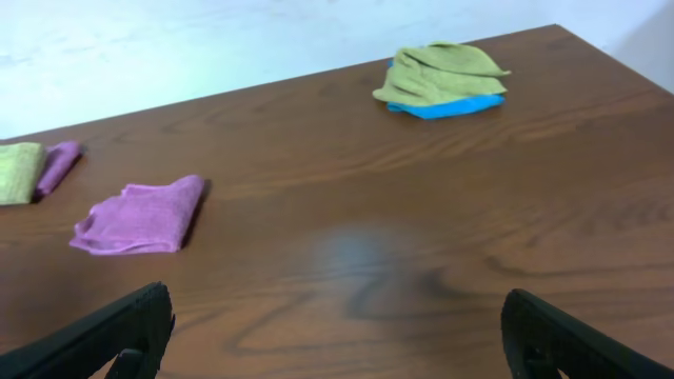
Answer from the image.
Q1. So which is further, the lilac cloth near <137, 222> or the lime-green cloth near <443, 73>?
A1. the lime-green cloth

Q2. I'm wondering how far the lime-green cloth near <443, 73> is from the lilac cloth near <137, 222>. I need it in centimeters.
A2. 55.2 centimeters

